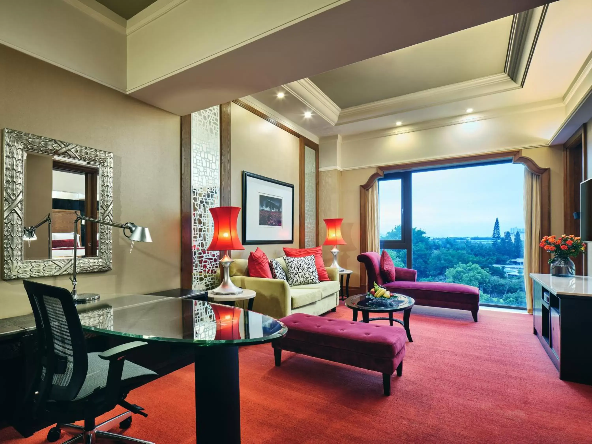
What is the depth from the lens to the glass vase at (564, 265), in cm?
341.4
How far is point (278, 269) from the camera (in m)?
4.16
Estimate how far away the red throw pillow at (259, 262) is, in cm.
388.5
